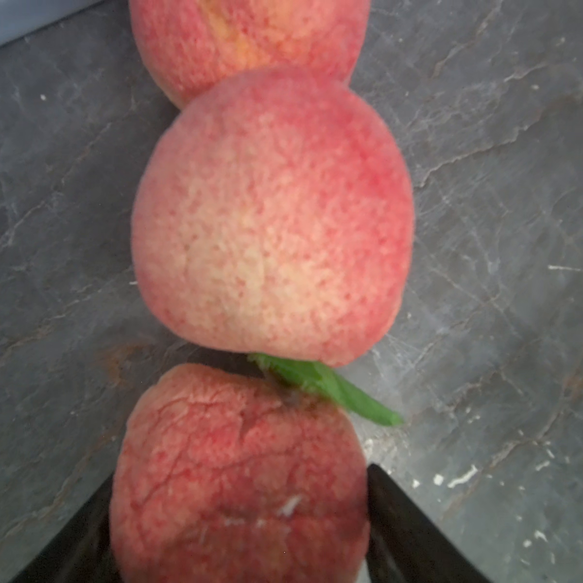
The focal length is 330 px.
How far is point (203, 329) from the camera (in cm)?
6.3
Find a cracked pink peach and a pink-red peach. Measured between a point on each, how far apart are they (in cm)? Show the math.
Cracked pink peach: pixel (240, 487), depth ≈ 6.9 cm
Pink-red peach: pixel (201, 41), depth ≈ 7.8 cm
Difference in the image plane ≈ 9.5 cm
Depth difference = 7.8 − 6.9 = 0.9 cm
Distance = √(difference in the image plane² + depth difference²) = √(9.5² + 0.9²) = 9.5 cm
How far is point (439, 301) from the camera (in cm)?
13.1
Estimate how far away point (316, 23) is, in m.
0.08
